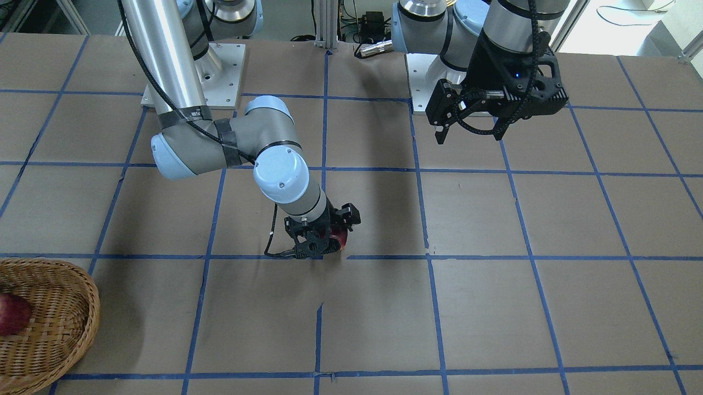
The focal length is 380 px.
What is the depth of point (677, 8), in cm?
241.6
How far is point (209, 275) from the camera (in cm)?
82.0
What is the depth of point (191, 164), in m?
0.595
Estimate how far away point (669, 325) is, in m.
0.810
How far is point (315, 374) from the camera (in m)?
0.736
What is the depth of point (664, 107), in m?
1.139
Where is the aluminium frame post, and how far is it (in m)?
(325, 11), 1.090 m
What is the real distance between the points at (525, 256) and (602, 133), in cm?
49.4
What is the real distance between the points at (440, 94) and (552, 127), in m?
0.736
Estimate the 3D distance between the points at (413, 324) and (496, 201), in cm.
37.7
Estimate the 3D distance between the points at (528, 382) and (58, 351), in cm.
89.8
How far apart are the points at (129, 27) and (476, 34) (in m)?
0.743
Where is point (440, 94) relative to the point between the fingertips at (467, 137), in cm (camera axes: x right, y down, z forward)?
-6.1, -4.2, -8.4
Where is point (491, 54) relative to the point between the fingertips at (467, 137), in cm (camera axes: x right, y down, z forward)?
-1.7, -7.0, -14.7
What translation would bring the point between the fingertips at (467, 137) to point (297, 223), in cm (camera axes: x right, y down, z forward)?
-27.2, 13.7, 9.1
